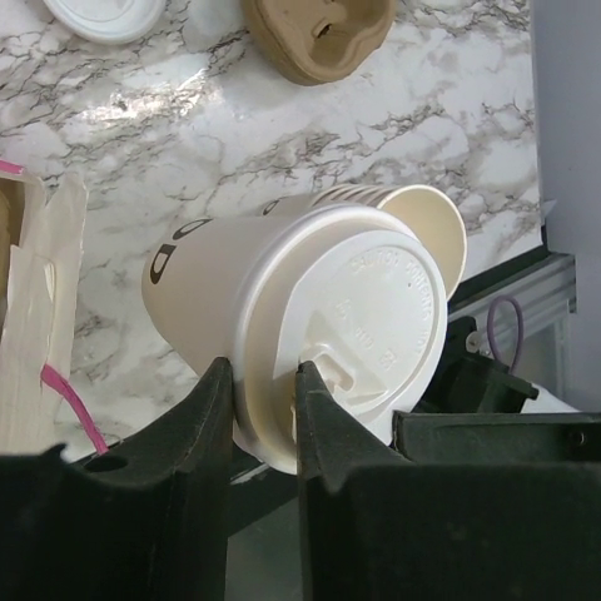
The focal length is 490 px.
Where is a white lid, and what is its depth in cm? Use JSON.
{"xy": [105, 21], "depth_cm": 35.4}
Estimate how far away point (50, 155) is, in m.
0.375
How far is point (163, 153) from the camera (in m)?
0.414
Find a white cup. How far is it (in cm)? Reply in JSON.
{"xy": [333, 287], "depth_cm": 14.2}
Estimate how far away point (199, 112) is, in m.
0.421
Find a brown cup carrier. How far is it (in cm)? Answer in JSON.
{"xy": [317, 40], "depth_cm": 40.8}
